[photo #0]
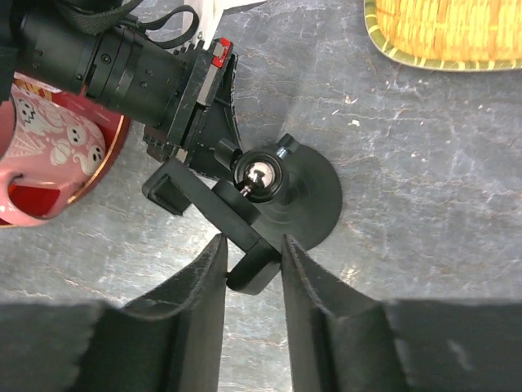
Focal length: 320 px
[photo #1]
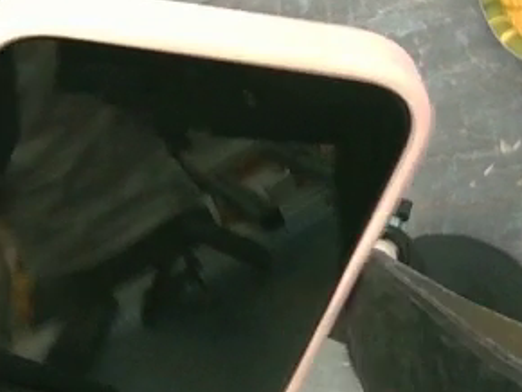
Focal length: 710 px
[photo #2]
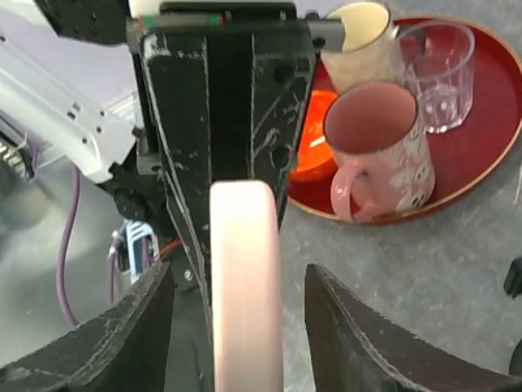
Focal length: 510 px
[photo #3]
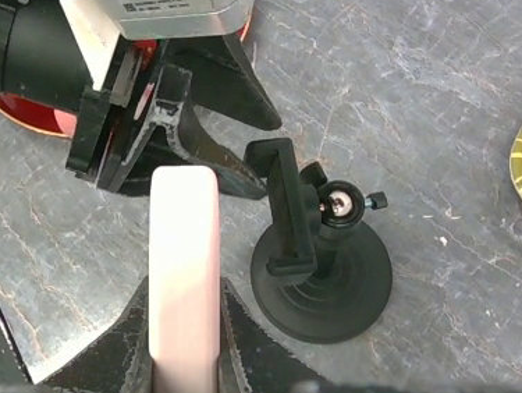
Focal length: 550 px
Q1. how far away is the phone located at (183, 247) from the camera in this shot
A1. Approximately 0.09 m.

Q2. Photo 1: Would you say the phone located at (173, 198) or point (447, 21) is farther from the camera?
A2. Point (447, 21) is further away.

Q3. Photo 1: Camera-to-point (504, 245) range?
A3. About 0.44 m from the camera.

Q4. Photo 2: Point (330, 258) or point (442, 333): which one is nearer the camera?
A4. Point (442, 333) sits closer.

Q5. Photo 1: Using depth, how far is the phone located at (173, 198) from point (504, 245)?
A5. Estimated: 0.35 m.

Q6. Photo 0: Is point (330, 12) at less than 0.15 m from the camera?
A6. No.

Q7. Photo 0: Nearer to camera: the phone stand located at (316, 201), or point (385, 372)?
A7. Point (385, 372), I think.

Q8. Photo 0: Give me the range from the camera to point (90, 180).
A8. Point (90, 180) sits about 0.34 m away.

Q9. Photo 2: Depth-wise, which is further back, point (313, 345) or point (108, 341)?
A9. Point (313, 345) is farther.

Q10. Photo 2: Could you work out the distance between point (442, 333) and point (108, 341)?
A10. They're about 0.42 m apart.

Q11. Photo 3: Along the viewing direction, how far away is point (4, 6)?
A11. About 0.19 m from the camera.

